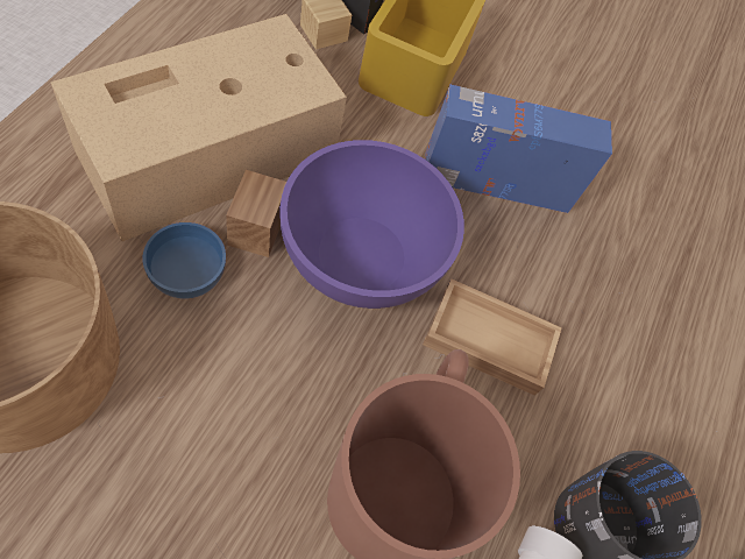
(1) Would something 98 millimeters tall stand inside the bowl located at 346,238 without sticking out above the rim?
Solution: no
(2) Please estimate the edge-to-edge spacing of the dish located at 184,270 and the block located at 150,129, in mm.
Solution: 11
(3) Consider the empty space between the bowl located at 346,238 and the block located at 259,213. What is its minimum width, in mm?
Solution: 4
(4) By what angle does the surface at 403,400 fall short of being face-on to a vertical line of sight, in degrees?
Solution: 88
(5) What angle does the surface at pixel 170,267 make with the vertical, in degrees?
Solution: 90
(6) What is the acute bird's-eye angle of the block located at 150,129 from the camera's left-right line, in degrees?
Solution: 32
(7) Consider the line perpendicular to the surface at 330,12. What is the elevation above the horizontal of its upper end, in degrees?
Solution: 88
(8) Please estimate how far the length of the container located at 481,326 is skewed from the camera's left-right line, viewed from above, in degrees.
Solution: 23
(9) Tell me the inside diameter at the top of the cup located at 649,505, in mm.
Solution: 54
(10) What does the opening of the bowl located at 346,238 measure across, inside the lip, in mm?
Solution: 105
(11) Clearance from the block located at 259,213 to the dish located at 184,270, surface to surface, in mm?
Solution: 6
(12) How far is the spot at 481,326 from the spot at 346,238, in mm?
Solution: 108
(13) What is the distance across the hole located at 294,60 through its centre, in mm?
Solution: 12
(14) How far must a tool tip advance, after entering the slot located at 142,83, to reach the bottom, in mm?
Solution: 12
